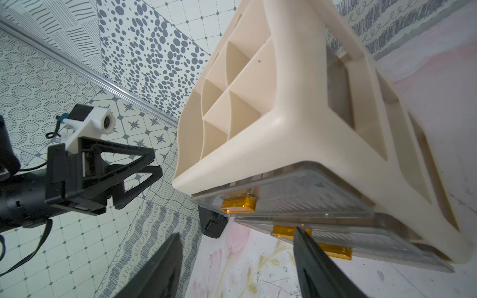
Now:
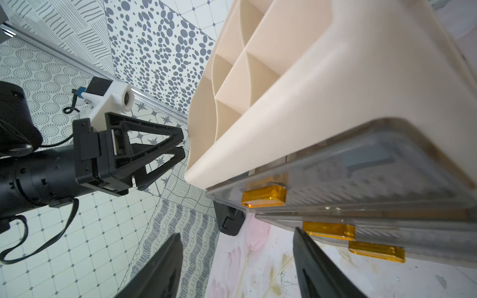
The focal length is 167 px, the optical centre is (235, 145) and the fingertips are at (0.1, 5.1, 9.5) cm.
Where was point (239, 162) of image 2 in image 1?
[219, 177]
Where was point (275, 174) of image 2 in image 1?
[248, 188]
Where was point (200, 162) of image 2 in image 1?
[186, 173]
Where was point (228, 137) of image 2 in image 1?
[211, 160]
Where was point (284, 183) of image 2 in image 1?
[255, 195]
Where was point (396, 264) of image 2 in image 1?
[348, 262]
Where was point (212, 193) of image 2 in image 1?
[197, 199]
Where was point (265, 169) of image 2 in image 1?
[245, 182]
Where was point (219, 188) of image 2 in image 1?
[203, 195]
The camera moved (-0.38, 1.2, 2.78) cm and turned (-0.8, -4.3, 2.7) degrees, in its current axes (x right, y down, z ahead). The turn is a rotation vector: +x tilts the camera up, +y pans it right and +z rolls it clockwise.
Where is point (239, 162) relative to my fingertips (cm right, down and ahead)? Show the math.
In image 1: (219, 177)
Lens distortion: small, but non-square pixels can throw off triangulation
Estimated depth: about 10.3 cm
Right of the camera: about 0.2 cm
Down from the camera: about 0.9 cm
From the fingertips = (right, down, depth) - fingertips = (0.2, 0.9, 10.3) - (0.1, 5.1, 9.5) = (0.1, -4.2, 0.8) cm
Between the fingers? no
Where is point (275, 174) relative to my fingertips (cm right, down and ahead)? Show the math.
In image 1: (248, 188)
Lens distortion: small, but non-square pixels can throw off triangulation
Estimated depth: about 9.7 cm
Right of the camera = (x - centre x) * depth / focal length = (275 - 235) * 9.7 / 167 = 2.3 cm
Down from the camera = (y - centre y) * depth / focal length = (174 - 145) * 9.7 / 167 = 1.7 cm
From the fingertips = (right, down, depth) - fingertips = (2.3, 1.7, 9.7) - (0.1, 5.1, 9.5) = (2.2, -3.4, 0.2) cm
Between the fingers? no
